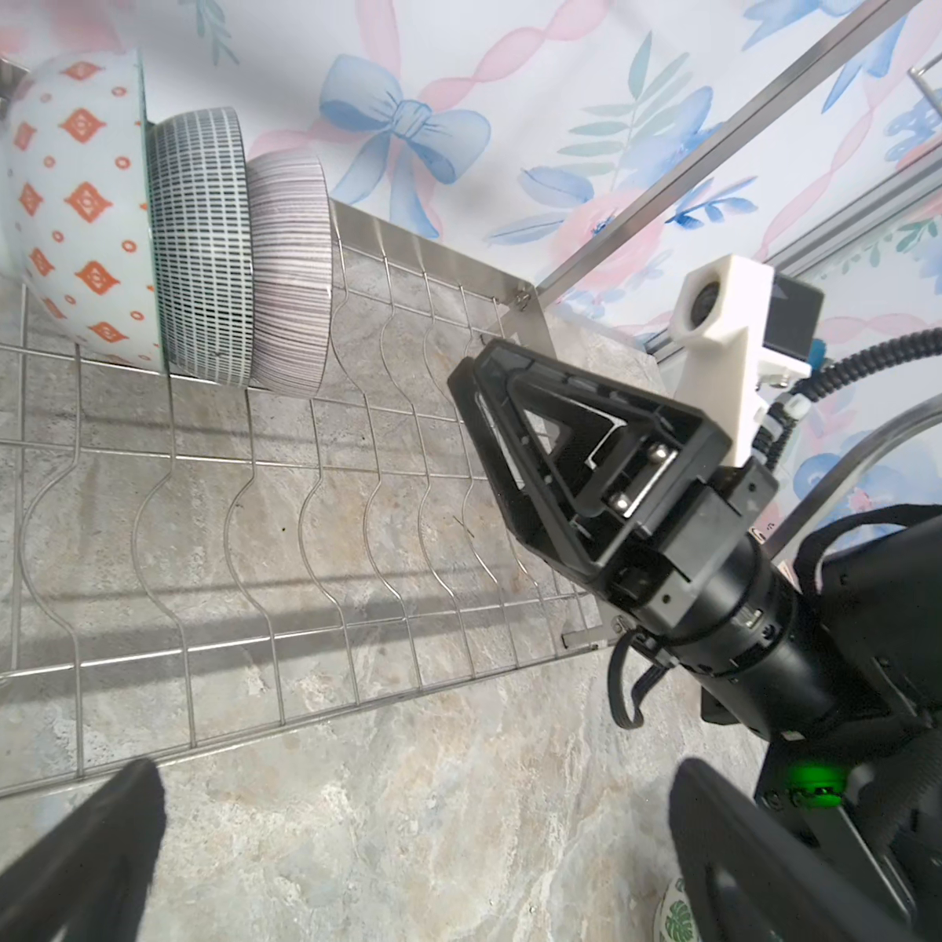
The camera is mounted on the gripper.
Tell me the sideways distance I'd have to cover to line up with the dark grid-patterned bowl at x=196, y=155. (Unit: inches)
Answer:
Left 3.3 inches
up or down, tool frame, gripper line to the dark grid-patterned bowl at x=196, y=155, how far
(Unit: inches)
Answer:
Up 4.0 inches
Please tell me the depth of the dark grid-patterned bowl at x=196, y=155 as seen from the camera. (Unit: inches)
Answer:
7.9 inches
How far off is the dish rack at x=343, y=476 from whoever took this picture? (Unit: inches)
Answer:
13.8 inches
Measure the sideways offset of the dish rack at x=343, y=476 from the jaws. (Unit: inches)
Answer:
Left 1.9 inches
